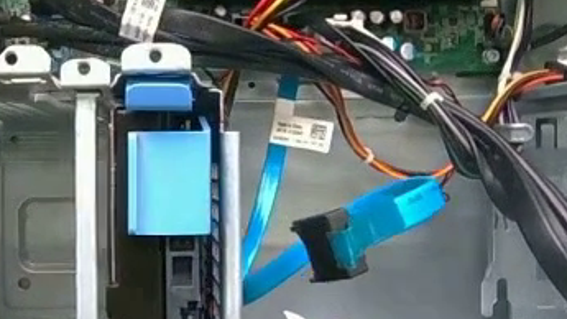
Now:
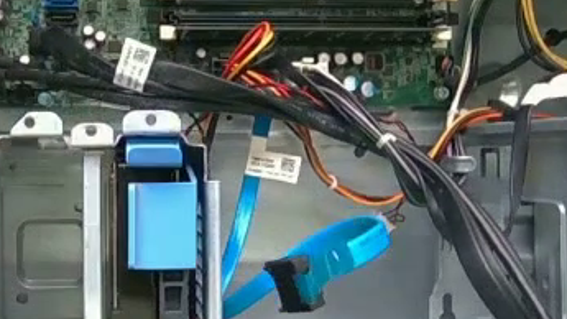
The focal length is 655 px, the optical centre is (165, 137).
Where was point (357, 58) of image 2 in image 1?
[395, 16]
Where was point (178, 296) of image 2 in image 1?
[188, 269]
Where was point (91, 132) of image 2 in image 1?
[84, 70]
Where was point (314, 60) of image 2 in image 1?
[347, 17]
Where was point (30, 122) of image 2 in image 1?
[12, 58]
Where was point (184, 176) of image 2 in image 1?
[196, 125]
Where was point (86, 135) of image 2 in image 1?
[78, 74]
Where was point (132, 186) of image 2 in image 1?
[133, 135]
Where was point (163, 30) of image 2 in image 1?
out of view
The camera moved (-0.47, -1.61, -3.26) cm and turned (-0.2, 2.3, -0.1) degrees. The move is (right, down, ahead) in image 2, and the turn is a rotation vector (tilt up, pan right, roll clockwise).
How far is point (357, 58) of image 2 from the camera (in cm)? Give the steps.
Match in image 1: (395, 16)
Lens distortion: small
With the camera's turn undone = (395, 16) rotated by (0.2, -2.3, 0.1) degrees = (366, 16)
Shift in y = 16 − 58 = -42 px
Pixels from centre = 16 − 137 = -121 px
Depth = (focal length × move down − pixels from centre × move ahead) / shift = (655 × (-1.61) − (-121) × (-3.26)) / (-42) = (-1054.55 − 394.46) / (-42) = -1449.01 / (-42) = 34.5 cm
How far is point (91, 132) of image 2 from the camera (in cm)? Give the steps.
Match in image 1: (84, 70)
Lens distortion: small
With the camera's turn undone = (84, 70) rotated by (0.2, -2.3, 0.1) degrees = (57, 67)
Shift in y = 67 − 132 = -65 px
Pixels from centre = 67 − 137 = -70 px
Depth = (focal length × move down − pixels from centre × move ahead) / shift = (655 × (-1.61) − (-70) × (-3.26)) / (-65) = (-1054.55 − 228.2) / (-65) = -1282.75 / (-65) = 19.7 cm
